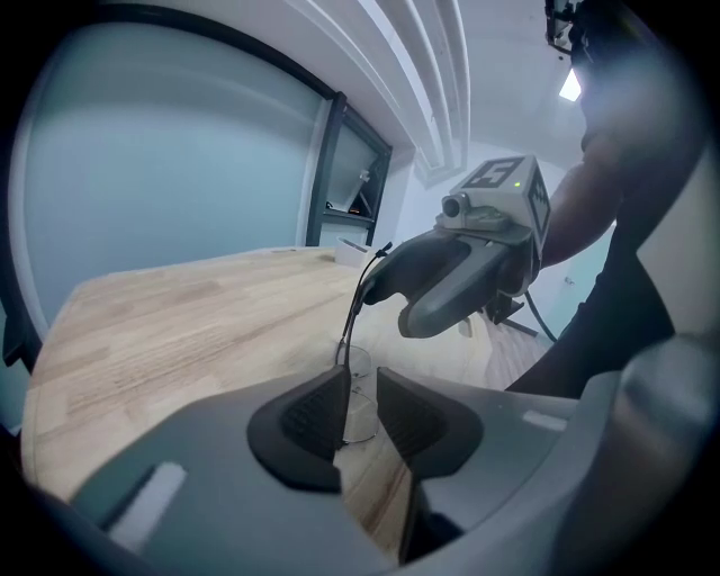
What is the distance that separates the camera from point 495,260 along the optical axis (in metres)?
0.099

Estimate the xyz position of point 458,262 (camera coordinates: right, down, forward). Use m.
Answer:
(0.070, -0.016, 0.111)

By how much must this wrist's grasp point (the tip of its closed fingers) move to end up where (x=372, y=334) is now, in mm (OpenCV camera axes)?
(14, 32, 175)

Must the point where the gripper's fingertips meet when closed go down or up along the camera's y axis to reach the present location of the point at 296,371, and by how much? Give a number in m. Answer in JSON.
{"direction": "down", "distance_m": 0.051}

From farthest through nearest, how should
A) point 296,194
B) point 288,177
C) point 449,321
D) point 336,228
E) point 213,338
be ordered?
point 336,228, point 296,194, point 288,177, point 213,338, point 449,321

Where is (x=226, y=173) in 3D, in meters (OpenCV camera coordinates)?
(-0.679, -0.571, 0.638)

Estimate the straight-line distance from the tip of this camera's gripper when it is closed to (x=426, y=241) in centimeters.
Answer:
12.4

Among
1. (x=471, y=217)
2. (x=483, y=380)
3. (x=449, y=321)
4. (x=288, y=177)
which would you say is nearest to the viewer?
(x=449, y=321)

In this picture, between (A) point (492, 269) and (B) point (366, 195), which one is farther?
(B) point (366, 195)

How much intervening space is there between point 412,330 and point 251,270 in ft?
1.543

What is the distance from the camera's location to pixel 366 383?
0.628 feet

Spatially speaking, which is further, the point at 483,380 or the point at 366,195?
the point at 366,195

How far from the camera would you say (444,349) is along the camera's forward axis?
0.280 metres

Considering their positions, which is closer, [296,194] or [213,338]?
[213,338]

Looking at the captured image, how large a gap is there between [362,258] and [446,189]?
8.855 feet

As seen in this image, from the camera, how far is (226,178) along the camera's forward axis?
649 millimetres

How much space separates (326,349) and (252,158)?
3.539 ft

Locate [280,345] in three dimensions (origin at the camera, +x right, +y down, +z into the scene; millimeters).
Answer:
(-110, 84, 216)

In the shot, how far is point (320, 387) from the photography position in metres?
0.085

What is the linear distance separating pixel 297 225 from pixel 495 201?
127.6 cm

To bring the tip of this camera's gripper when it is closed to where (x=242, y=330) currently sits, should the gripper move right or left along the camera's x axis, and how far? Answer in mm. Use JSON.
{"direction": "left", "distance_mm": 184}

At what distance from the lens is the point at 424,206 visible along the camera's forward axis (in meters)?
2.609

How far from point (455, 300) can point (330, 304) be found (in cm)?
28.6

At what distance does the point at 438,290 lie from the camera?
0.099m

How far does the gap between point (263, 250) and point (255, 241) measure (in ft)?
1.431

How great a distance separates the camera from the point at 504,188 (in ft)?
0.324

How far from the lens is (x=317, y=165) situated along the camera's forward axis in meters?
1.056
